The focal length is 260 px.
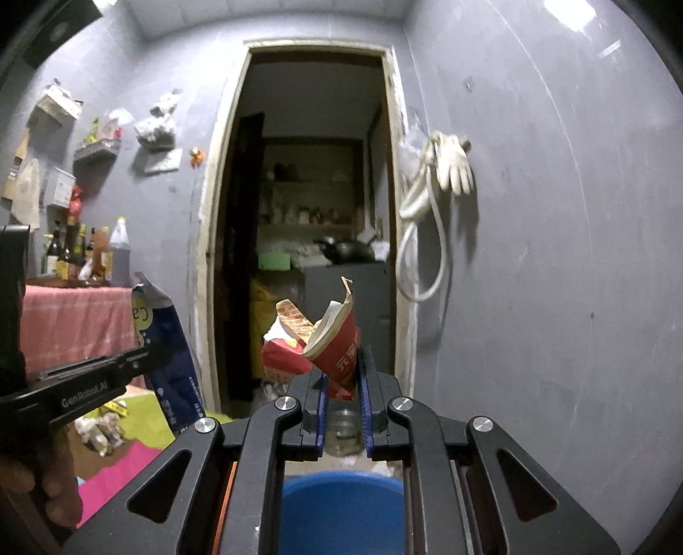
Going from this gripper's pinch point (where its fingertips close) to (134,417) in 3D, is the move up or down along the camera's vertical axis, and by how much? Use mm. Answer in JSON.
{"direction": "down", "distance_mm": 217}

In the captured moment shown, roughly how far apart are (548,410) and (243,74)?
1575 millimetres

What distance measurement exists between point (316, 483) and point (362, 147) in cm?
236.3

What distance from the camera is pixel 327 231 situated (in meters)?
2.15

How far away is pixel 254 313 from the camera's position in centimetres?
171.6

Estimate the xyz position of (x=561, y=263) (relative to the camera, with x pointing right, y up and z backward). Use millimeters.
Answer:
(421, 40, -361)

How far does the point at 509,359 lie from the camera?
0.51 meters

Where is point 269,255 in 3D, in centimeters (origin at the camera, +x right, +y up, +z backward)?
(-53.6, 22.2, -198.1)

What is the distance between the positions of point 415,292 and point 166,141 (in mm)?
1107

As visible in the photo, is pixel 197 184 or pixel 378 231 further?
pixel 378 231

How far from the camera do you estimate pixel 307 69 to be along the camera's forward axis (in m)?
1.21

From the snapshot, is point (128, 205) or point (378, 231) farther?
point (378, 231)

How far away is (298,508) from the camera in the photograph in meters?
0.34

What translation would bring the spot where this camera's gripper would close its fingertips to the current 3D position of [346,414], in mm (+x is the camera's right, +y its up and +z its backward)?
(35, -572, -993)

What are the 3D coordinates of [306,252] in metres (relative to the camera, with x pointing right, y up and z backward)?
(-0.262, 0.266, -2.132)

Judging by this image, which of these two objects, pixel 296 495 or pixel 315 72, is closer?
pixel 296 495

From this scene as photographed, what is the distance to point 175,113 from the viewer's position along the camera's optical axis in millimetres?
780

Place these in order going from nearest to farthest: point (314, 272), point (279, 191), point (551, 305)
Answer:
1. point (551, 305)
2. point (314, 272)
3. point (279, 191)

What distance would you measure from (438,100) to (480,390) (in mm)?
1009

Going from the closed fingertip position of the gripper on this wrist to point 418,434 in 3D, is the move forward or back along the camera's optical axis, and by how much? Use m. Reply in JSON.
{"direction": "back", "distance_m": 0.068}

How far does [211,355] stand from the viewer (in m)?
0.83

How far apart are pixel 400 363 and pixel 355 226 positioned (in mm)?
1458

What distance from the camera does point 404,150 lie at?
2.717 feet

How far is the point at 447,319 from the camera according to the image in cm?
82.6

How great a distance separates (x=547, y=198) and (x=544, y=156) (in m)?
0.09

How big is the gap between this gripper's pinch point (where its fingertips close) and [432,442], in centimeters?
7.6

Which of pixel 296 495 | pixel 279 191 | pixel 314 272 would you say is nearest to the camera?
pixel 296 495
